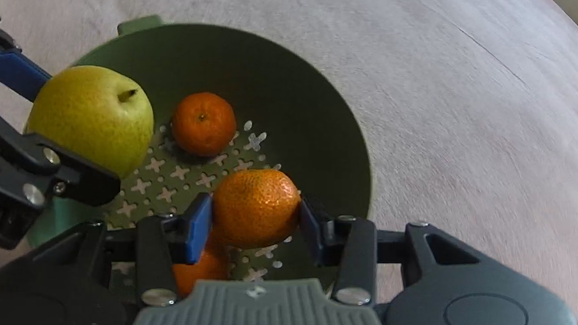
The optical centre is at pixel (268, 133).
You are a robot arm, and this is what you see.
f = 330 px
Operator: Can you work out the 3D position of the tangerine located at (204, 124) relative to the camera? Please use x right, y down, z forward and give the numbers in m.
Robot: (-0.037, 0.000, 0.228)
